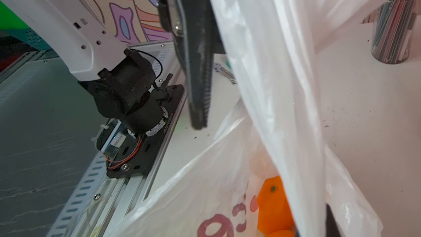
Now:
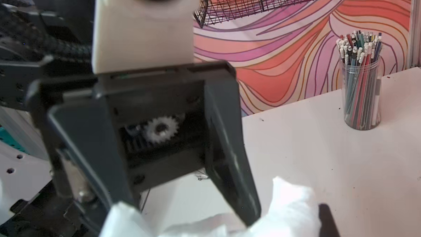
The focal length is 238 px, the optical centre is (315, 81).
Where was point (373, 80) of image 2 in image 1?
[408, 12]
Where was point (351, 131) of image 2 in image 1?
[376, 63]
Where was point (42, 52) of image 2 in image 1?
moved
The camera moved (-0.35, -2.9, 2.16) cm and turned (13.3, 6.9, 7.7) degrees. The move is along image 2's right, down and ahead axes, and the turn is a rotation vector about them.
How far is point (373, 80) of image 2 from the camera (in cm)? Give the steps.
Same point in image 1: (408, 12)
Lens distortion: small, but non-square pixels can throw off triangulation
Depth ~ 47.2 cm
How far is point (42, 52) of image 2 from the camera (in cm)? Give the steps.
Same point in image 1: it moved, so can't triangulate
Depth ~ 12.0 cm
